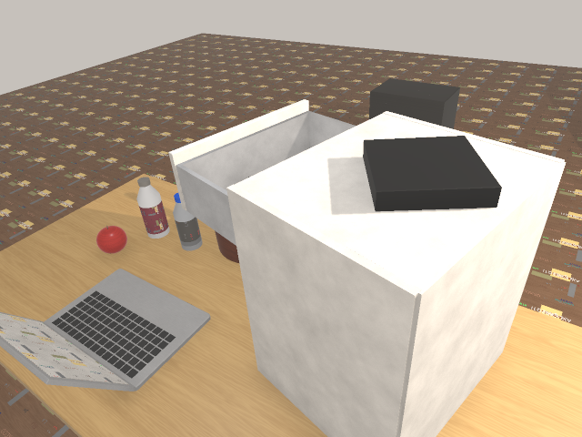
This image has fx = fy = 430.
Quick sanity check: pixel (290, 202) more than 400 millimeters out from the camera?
yes
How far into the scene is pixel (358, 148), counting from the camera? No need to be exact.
About 652 millimeters.
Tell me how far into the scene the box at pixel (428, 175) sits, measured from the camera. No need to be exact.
Around 517 millimeters.
